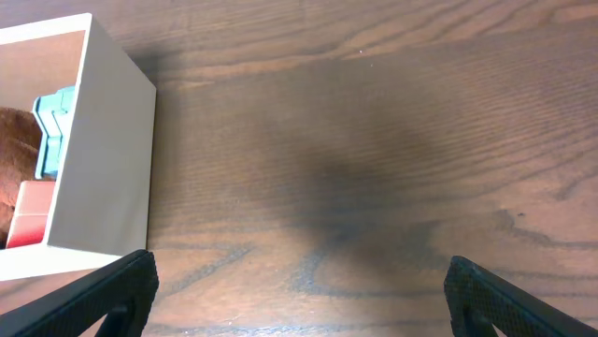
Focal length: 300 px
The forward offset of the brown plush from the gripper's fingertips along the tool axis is 160 millimetres.
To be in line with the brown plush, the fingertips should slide 225 millimetres to the left.
